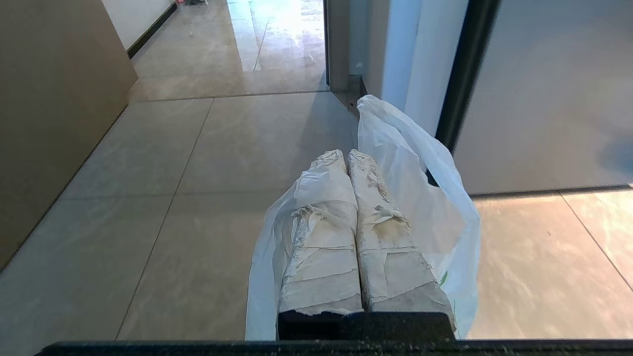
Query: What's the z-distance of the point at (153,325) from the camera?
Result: I'd say 30 in.
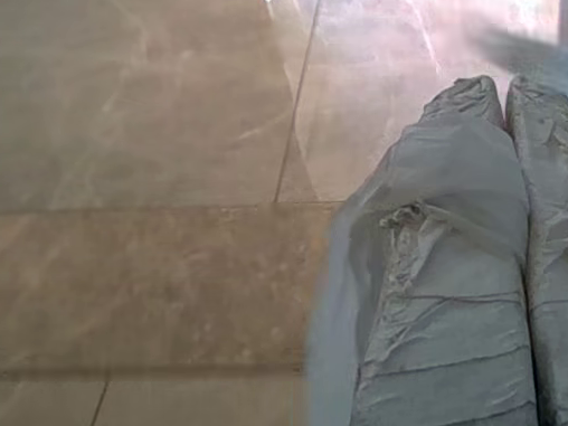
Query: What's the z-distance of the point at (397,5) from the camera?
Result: I'd say 51 in.
